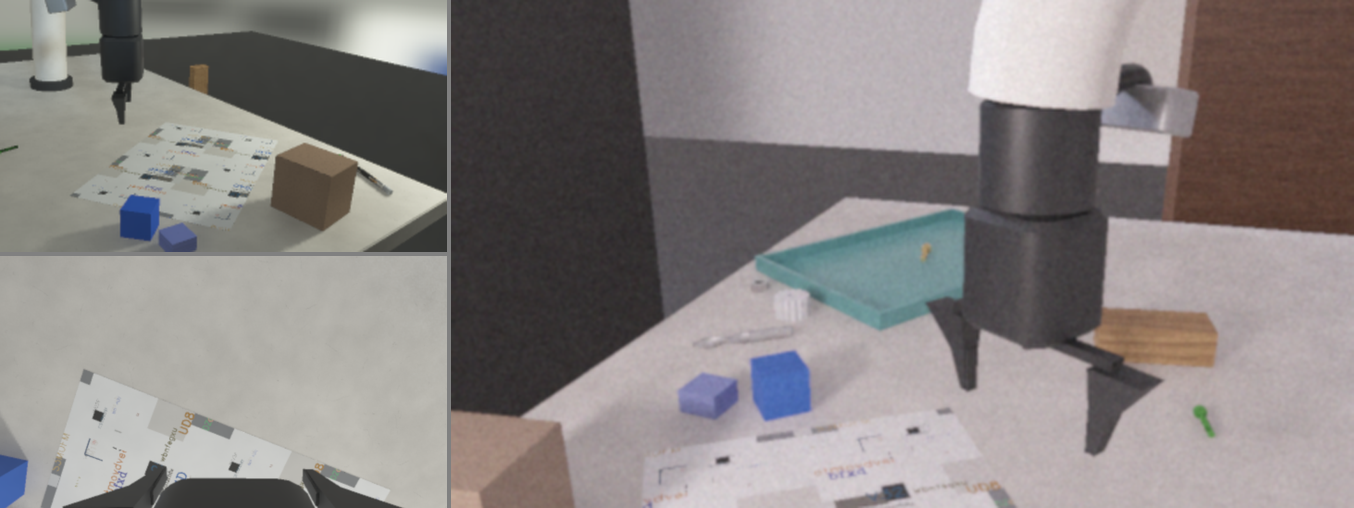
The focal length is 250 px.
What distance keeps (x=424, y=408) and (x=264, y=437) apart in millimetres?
145

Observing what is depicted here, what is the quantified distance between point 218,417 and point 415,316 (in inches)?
7.26

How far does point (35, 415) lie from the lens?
21.9 centimetres

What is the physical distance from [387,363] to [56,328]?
276mm

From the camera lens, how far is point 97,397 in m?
0.22

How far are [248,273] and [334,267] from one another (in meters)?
0.07

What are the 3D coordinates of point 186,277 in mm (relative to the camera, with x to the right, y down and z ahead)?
(-29, -81, 202)

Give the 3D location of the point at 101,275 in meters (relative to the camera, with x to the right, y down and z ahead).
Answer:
(-0.095, -0.082, 0.202)

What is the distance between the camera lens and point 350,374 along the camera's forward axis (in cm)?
21.1

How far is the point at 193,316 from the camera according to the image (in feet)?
0.68

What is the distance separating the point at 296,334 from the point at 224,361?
64 millimetres

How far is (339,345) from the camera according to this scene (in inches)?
8.17

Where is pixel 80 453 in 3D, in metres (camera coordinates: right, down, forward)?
(-0.126, 0.064, 0.224)

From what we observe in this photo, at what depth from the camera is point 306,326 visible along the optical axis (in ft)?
0.67

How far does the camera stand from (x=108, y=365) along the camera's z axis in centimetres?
21.2

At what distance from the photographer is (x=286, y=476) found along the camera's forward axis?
225mm

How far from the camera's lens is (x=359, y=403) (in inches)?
8.44

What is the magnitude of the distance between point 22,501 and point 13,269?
0.20m
